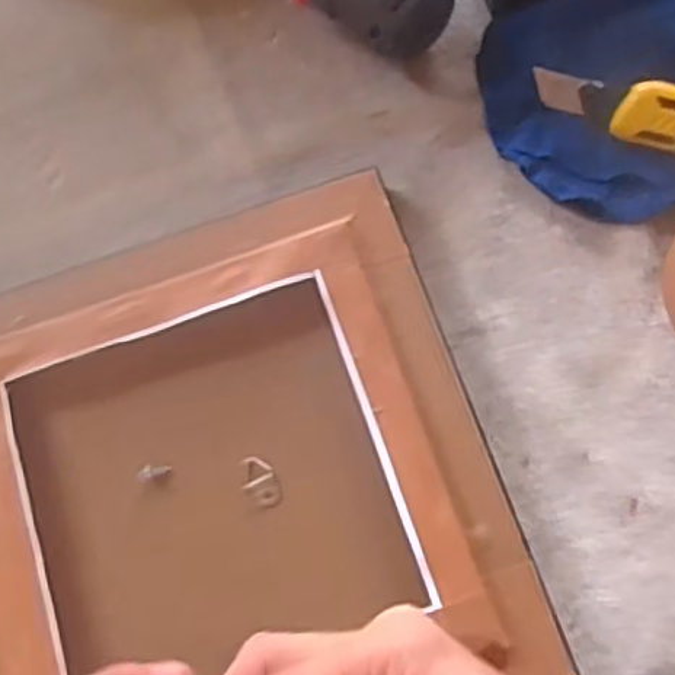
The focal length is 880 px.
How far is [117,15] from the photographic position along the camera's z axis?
487 millimetres

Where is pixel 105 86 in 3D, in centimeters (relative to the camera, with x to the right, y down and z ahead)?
(-13.0, -14.0, 48.1)

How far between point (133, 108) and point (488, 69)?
0.196 meters

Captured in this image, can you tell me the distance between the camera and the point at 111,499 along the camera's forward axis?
16.18 inches

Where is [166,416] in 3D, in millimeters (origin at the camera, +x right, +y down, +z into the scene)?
(-80, 37, 420)

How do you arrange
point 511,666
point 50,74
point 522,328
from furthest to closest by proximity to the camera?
point 50,74 > point 522,328 > point 511,666

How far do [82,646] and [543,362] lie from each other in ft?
0.800

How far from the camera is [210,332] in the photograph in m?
0.422

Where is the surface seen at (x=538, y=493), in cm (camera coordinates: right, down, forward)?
(9.3, 7.2, 41.8)

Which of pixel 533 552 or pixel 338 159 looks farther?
pixel 338 159

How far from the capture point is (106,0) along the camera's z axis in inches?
19.26

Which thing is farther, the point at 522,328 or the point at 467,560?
the point at 522,328

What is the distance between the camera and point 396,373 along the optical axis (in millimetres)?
410

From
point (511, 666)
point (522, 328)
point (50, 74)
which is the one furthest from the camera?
point (50, 74)

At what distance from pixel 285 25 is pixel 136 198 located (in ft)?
0.433

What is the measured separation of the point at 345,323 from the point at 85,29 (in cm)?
23.4

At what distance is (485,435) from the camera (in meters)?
0.424

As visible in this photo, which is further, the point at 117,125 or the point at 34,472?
the point at 117,125

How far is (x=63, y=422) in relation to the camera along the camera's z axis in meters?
0.411

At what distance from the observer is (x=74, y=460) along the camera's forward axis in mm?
411

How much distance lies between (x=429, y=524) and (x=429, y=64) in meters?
0.248

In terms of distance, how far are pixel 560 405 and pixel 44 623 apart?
251mm

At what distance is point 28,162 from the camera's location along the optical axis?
1.544 feet
